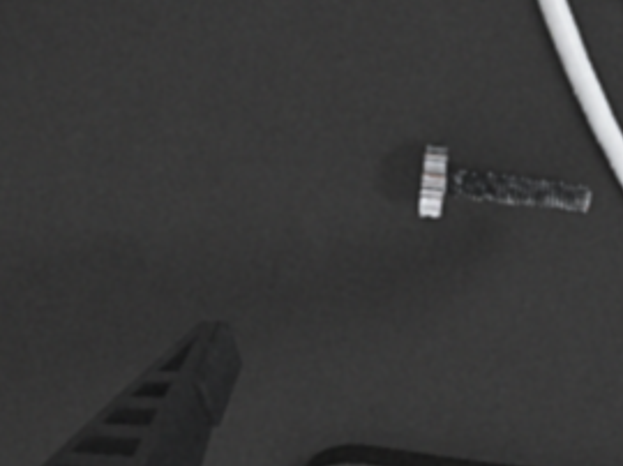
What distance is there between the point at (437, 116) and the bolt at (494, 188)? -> Approximately 0.025m
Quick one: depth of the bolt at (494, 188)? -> Approximately 0.169m
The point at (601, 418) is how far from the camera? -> Approximately 0.217m
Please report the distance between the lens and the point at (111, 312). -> Approximately 0.235m
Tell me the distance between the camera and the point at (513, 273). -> Approximately 0.194m
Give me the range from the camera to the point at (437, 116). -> Approximately 0.175m
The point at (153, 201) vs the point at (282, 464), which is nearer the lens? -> The point at (153, 201)
